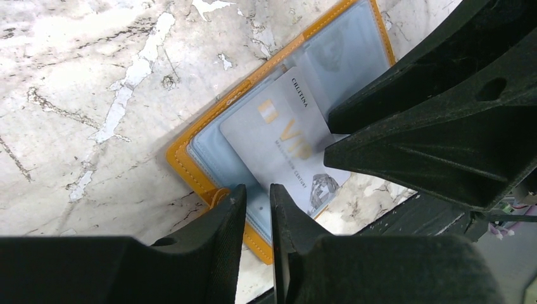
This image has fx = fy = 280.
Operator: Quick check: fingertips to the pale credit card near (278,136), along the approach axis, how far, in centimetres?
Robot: That'd be 2.5 cm.
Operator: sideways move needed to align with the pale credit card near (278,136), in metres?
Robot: It comes to 0.012 m to the right.
